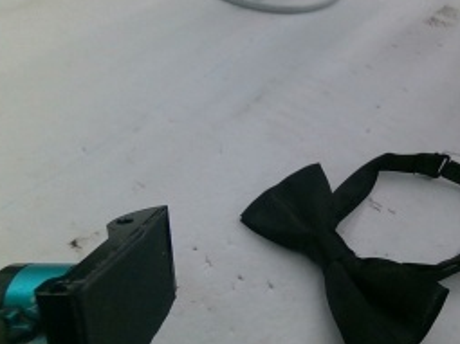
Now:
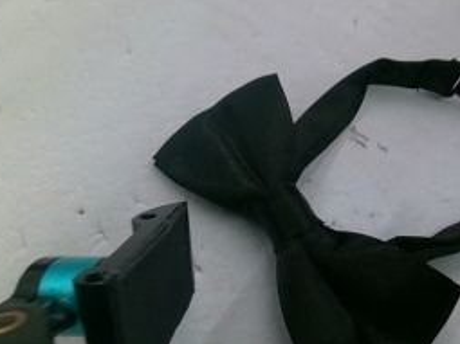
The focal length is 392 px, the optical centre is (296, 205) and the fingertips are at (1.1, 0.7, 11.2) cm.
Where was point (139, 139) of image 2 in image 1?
[230, 205]
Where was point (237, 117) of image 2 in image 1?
[294, 189]
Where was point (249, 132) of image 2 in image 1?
[303, 198]
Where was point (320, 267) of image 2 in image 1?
[353, 277]
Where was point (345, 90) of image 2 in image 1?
[364, 174]
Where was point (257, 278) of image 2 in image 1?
[311, 292]
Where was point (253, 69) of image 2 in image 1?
[301, 161]
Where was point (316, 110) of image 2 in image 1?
[346, 186]
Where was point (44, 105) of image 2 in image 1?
[170, 184]
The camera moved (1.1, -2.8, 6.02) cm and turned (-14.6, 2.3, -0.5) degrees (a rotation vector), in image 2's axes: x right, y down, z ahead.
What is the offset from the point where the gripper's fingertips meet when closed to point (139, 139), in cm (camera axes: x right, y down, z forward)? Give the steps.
In image 1: (230, 205)
Lens distortion: small
Without the rotation = (230, 205) rotated by (14.6, -2.3, 0.5) degrees = (212, 102)
Shift in x = 212 - 139 = 73 px
Pixels from centre = 212 - 296 = -84 px
Depth = (focal length * move right - pixels from centre * move ahead) / shift = (392 * 1.1 - (-84) * 6.02) / 73 = (431.2 - (-505.68)) / 73 = 936.88 / 73 = 12.8 cm
Right of the camera = (x - centre x) * depth / focal length = (139 - 296) * 12.8 / 392 = -5.1 cm
Down from the camera = (y - centre y) * depth / focal length = (139 - 205) * 12.8 / 392 = -2.2 cm
From the fingertips = (right, down, depth) - fingertips = (-5.1, -2.2, 12.8) - (1.1, 0.7, 11.2) = (-6.2, -2.9, 1.6) cm
Between the fingers? no
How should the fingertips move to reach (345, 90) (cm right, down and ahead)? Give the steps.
In image 1: (364, 174)
Lens distortion: small
Without the rotation = (364, 174) rotated by (14.6, -2.3, 0.5) degrees = (352, 70)
Shift in y = 70 - 90 = -20 px
Pixels from centre = 70 - 205 = -135 px
Depth = (focal length * move down - pixels from centre * move ahead) / shift = (392 * (-2.8) - (-135) * 6.02) / (-20) = (-1097.6 - (-812.7)) / (-20) = -284.9 / (-20) = 14.2 cm
Right of the camera = (x - centre x) * depth / focal length = (345 - 296) * 14.2 / 392 = 1.8 cm
Down from the camera = (y - centre y) * depth / focal length = (90 - 205) * 14.2 / 392 = -4.2 cm
From the fingertips = (right, down, depth) - fingertips = (1.8, -4.2, 14.2) - (1.1, 0.7, 11.2) = (0.7, -4.9, 3.0) cm
Between the fingers? no
